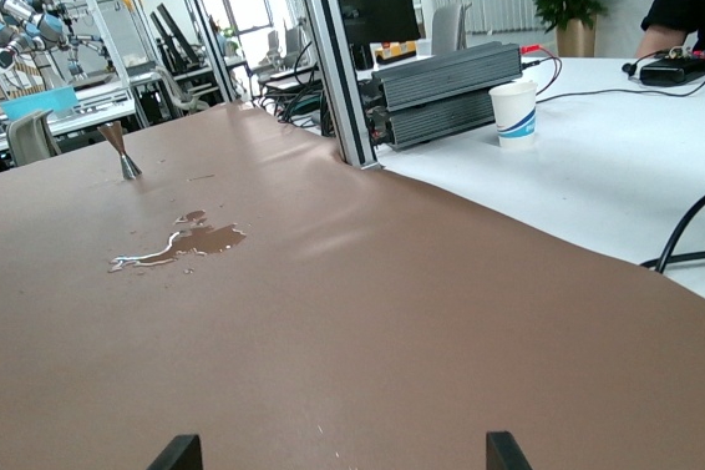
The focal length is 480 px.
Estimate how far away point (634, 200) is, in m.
0.511
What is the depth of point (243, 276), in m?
0.530
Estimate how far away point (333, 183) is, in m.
0.728
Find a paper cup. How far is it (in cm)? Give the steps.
Location: (517, 105)
Edge pixels: (513, 81), (513, 150)
Size in the image = 150 - 81 = 69 px
Real size ~ 10.0 cm
Depth = focal length * real size / size in the image = 480 * 10.0 / 69 = 69.6 cm
